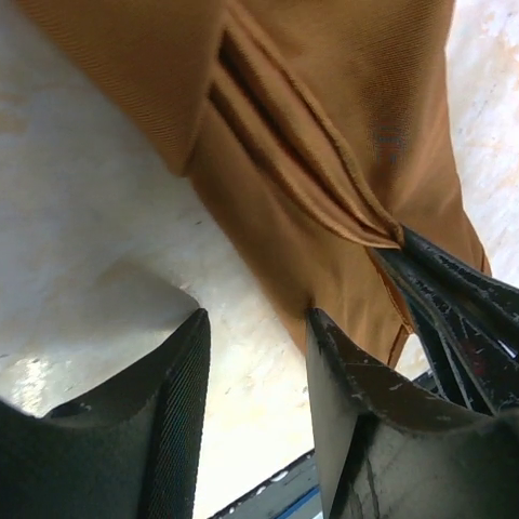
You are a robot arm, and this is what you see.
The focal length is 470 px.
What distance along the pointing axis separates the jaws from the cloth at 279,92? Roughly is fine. 2 centimetres
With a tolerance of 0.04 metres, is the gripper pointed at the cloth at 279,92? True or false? false
